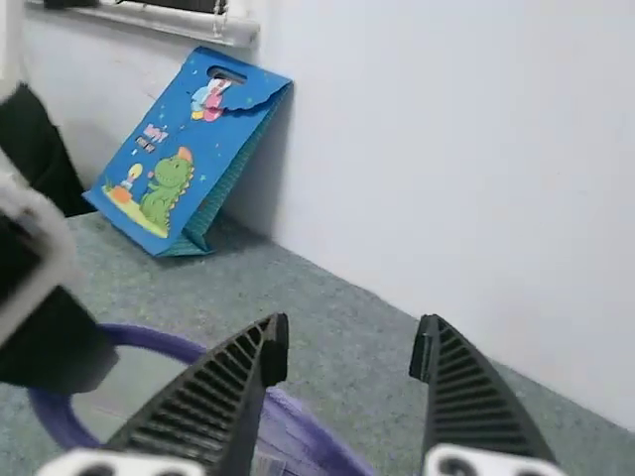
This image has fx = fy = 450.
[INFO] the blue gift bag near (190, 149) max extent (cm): 26.6
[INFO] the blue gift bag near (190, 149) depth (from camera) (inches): 22.2
